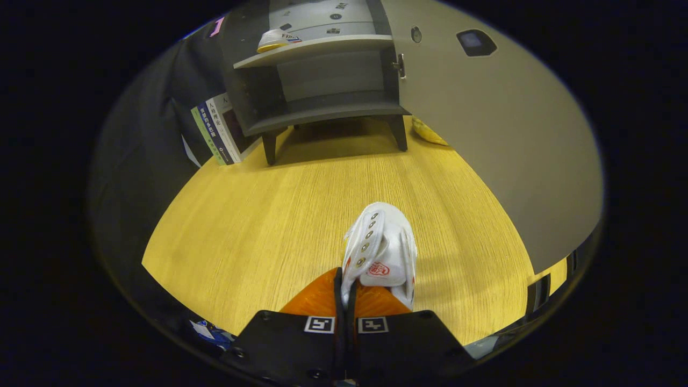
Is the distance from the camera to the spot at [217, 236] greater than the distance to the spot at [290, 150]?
No

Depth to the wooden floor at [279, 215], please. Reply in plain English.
Its depth is about 272 millimeters.

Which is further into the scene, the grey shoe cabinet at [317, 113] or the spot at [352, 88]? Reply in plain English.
The spot at [352, 88] lies farther out.

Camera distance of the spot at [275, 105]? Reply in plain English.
That's 401 millimeters.

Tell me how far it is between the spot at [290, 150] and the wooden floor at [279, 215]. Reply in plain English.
I get 235 millimeters.

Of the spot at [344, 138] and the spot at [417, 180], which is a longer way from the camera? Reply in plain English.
The spot at [344, 138] is deeper.

